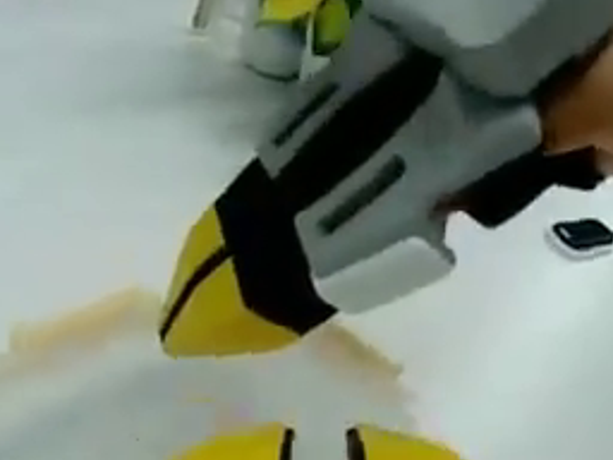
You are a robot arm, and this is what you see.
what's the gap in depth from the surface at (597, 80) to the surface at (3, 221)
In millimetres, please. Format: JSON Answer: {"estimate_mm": 197}
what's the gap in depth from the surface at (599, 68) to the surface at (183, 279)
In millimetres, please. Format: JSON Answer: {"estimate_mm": 67}
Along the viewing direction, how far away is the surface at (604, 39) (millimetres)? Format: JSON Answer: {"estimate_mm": 100}
